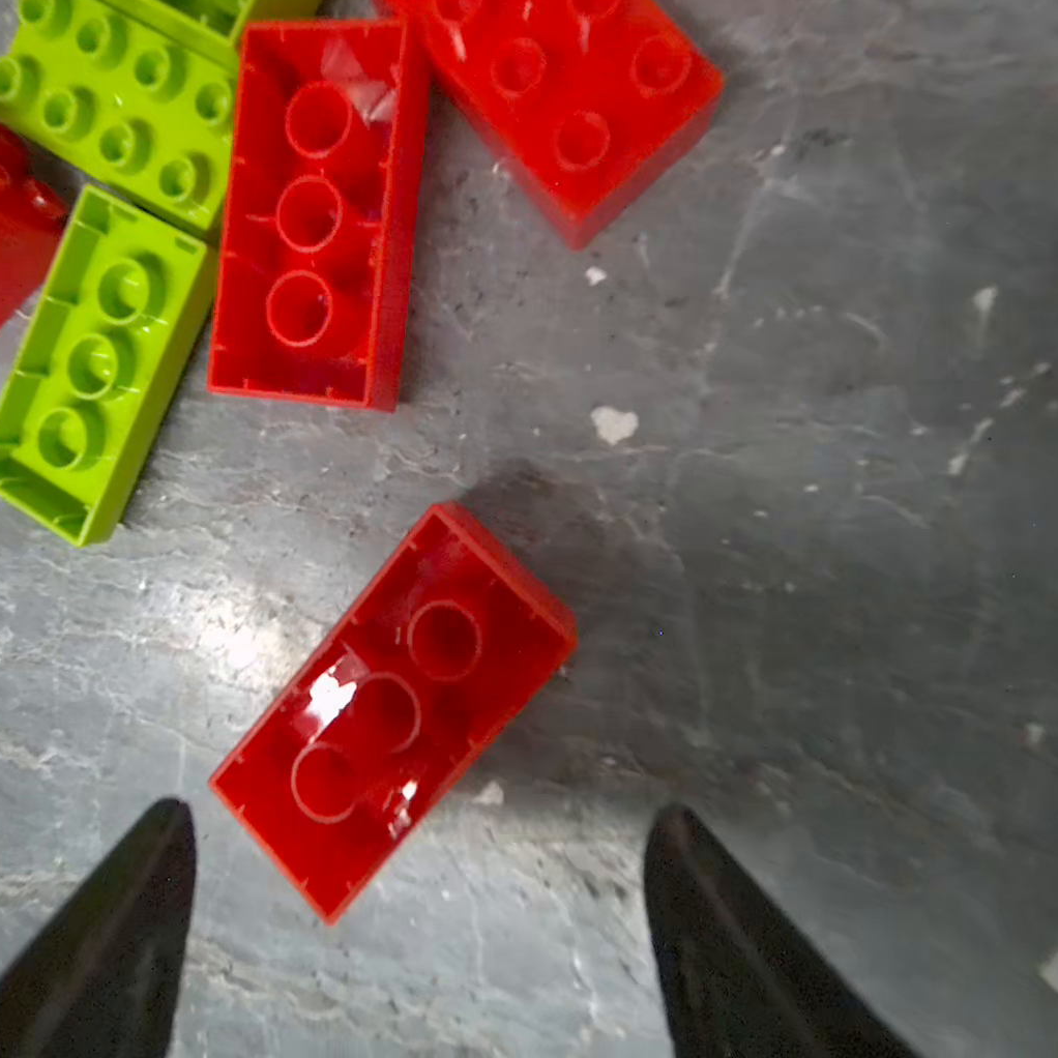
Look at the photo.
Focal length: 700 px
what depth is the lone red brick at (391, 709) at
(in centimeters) approx. 12.2 cm
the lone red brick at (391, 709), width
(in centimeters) approx. 3.2 cm
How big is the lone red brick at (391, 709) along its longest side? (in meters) approx. 0.066 m
